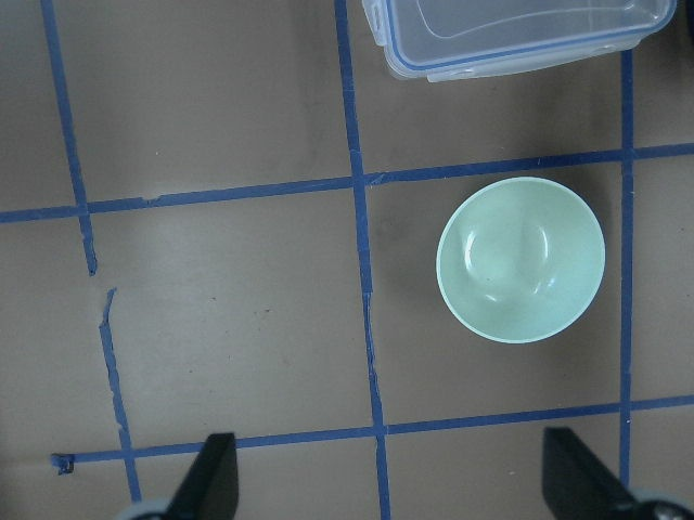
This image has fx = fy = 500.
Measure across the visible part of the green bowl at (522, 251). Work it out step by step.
True size ≈ 13.5 cm
Edge pixels: (460, 320), (581, 199)
Size in the image = √((581 − 460)² + (320 − 199)²) = 171 px
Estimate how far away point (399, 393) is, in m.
0.48
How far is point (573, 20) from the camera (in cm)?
35.2
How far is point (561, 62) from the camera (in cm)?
37.2
